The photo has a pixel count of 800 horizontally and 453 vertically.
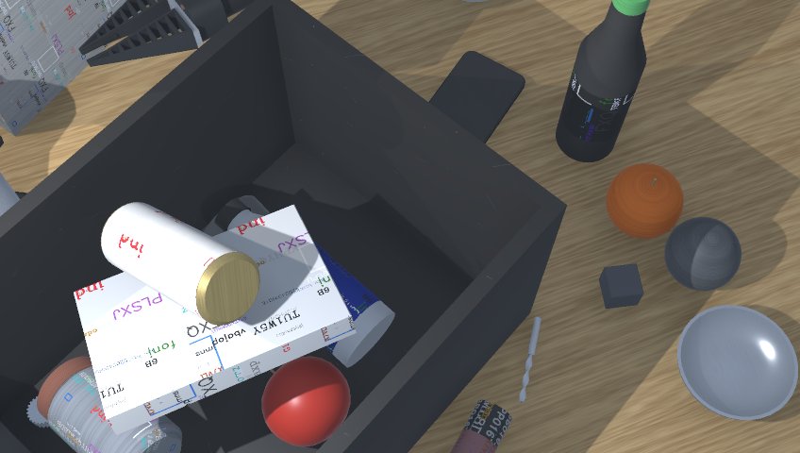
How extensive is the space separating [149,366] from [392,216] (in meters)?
0.318

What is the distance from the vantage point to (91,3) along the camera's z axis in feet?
3.264

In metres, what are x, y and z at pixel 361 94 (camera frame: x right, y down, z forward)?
(-0.031, -0.106, 0.812)

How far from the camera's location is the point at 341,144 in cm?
92.2

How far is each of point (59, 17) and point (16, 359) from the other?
0.335 meters

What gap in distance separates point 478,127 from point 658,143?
7.10 inches

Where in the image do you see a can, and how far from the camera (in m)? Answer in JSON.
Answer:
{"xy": [181, 262], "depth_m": 0.688}

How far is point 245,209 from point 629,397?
1.234 ft

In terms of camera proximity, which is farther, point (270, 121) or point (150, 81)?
point (150, 81)

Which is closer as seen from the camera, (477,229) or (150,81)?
(477,229)

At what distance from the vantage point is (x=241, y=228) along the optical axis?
2.614 ft

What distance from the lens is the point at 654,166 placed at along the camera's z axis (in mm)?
931

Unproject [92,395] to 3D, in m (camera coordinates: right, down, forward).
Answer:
(-0.242, 0.133, 0.793)

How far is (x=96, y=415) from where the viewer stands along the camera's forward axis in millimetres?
783

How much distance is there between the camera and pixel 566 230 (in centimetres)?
96.7

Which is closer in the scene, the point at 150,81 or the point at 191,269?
the point at 191,269

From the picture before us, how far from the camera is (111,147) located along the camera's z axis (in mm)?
757

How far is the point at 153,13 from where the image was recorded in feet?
3.089
